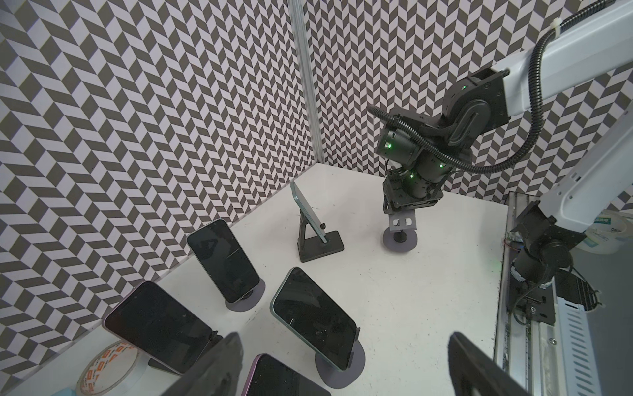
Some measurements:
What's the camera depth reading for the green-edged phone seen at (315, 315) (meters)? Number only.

0.314

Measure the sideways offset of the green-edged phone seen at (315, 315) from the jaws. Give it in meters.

left: 0.032

